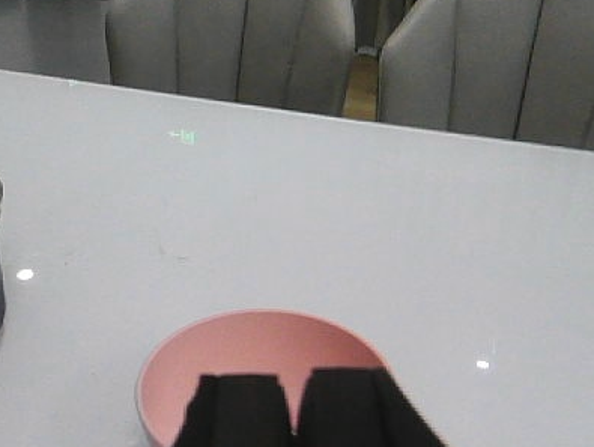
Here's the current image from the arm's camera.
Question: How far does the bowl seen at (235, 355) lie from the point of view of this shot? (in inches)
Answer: About 17.1 inches.

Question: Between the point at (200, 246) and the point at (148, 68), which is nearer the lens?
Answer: The point at (200, 246).

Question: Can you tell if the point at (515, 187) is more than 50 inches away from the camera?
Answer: No.

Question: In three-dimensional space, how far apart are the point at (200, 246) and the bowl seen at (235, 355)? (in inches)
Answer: About 7.9 inches.

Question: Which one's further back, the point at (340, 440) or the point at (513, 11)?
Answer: The point at (513, 11).

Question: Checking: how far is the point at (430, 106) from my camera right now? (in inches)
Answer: About 50.1 inches.

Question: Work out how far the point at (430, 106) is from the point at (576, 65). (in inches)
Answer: About 9.4 inches.

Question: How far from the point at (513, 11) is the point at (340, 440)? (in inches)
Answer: About 50.3 inches.

